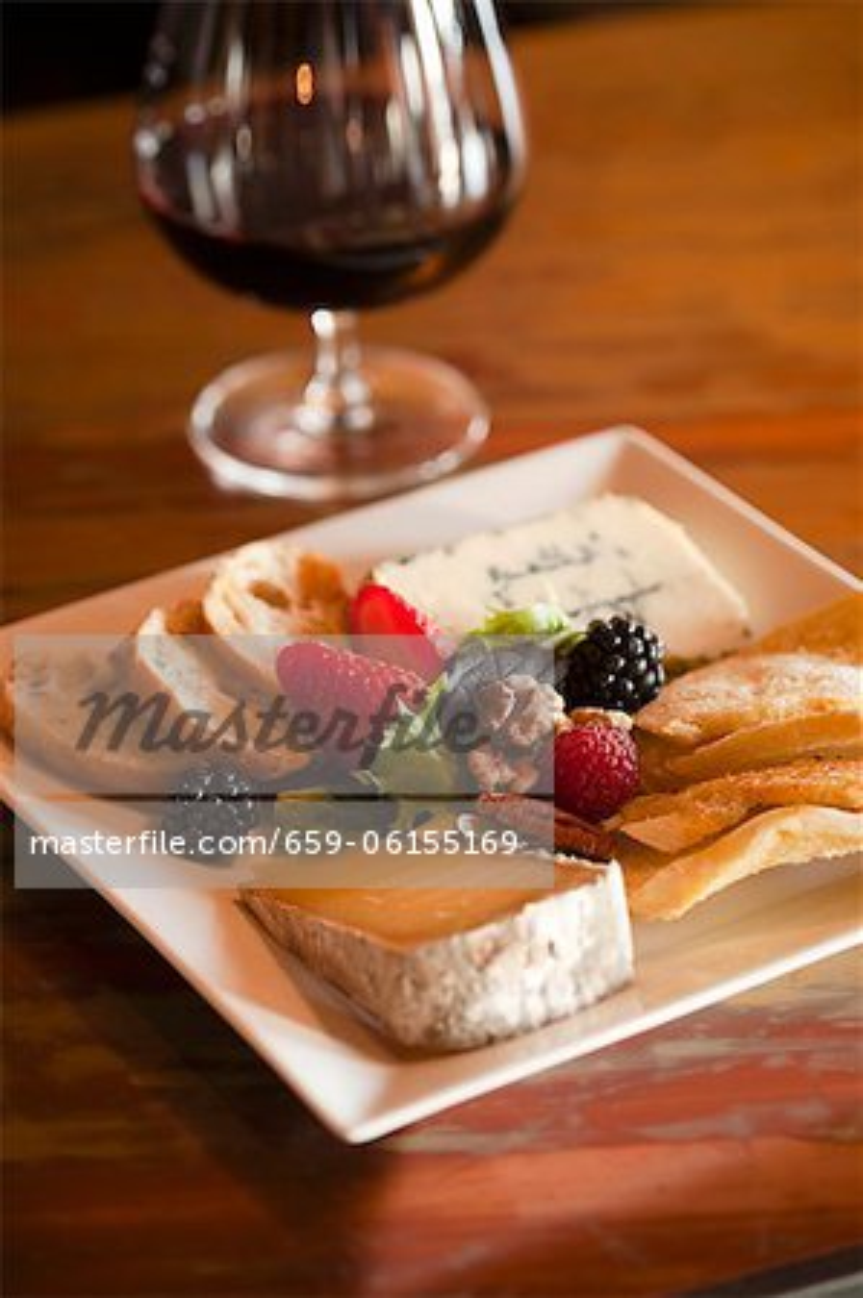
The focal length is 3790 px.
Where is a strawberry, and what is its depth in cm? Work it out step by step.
Pixel: (344, 696)
Edges: (278, 664), (393, 716)
Apparent span = sqrt((393 - 278)**2 + (716 - 664)**2) = 126 px
Physical span ~ 2.8 cm
Distance = focal length * physical span / apparent span = 3790 * 2.8 / 126 = 84.2 cm
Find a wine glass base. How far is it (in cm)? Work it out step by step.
Pixel: (336, 462)
Edges: (189, 434), (486, 422)
Apparent span = sqrt((486 - 189)**2 + (434 - 422)**2) = 297 px
Physical span ~ 8.2 cm
Distance = focal length * physical span / apparent span = 3790 * 8.2 / 297 = 104.6 cm
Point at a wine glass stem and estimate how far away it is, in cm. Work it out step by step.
Pixel: (336, 379)
Edges: (336, 312), (336, 434)
Apparent span = 434 - 312 = 122 px
Physical span ~ 3.4 cm
Distance = focal length * physical span / apparent span = 3790 * 3.4 / 122 = 105.6 cm
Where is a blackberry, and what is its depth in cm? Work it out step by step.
Pixel: (613, 667)
Edges: (561, 690), (662, 644)
Apparent span = sqrt((662 - 561)**2 + (690 - 644)**2) = 111 px
Physical span ~ 2.5 cm
Distance = focal length * physical span / apparent span = 3790 * 2.5 / 111 = 85.4 cm
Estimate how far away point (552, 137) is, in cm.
118.6
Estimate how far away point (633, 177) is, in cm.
116.1
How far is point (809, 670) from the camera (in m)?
0.849
